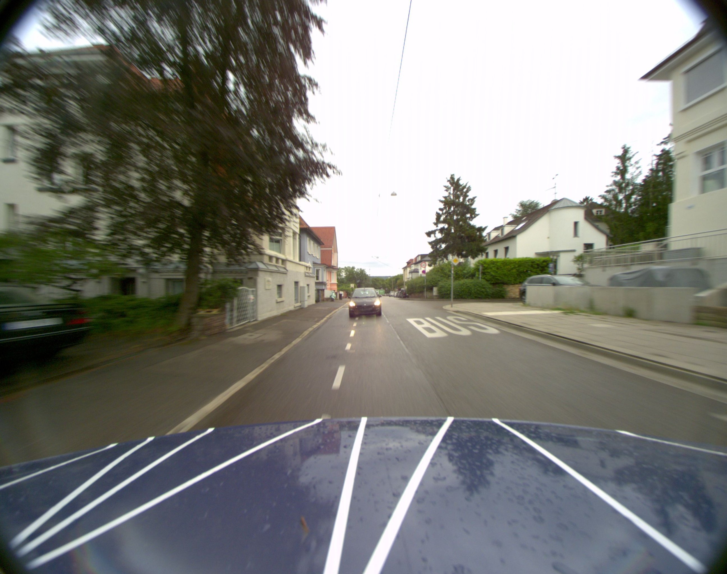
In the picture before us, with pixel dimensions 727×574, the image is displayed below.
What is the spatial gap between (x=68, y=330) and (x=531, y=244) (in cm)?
3303

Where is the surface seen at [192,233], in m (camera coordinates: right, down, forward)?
(-3.99, -1.31, 5.92)

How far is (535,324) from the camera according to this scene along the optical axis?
8.65 meters

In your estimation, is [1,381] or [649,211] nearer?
[1,381]

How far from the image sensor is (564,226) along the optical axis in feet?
85.2

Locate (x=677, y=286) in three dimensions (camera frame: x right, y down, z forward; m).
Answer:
(9.79, -0.11, 7.99)

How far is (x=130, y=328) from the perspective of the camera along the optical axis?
6814 mm

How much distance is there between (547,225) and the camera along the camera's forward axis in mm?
27353

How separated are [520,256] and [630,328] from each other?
22.5m

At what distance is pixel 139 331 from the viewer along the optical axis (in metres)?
6.56

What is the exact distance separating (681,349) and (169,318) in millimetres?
12441

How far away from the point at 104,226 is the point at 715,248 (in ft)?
64.0

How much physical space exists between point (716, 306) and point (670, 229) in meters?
7.18

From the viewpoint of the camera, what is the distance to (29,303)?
451 cm

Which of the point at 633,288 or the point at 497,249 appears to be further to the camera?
the point at 497,249

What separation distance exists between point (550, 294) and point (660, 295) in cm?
454

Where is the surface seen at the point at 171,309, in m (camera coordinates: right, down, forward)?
(-5.74, 0.58, 7.57)

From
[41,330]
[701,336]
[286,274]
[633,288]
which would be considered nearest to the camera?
[41,330]

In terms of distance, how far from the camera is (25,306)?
14.7ft

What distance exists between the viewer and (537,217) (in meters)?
28.8

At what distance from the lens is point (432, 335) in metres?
8.31

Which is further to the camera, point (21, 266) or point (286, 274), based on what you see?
point (286, 274)

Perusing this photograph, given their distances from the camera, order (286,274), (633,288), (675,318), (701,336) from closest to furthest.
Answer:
(701,336), (675,318), (633,288), (286,274)
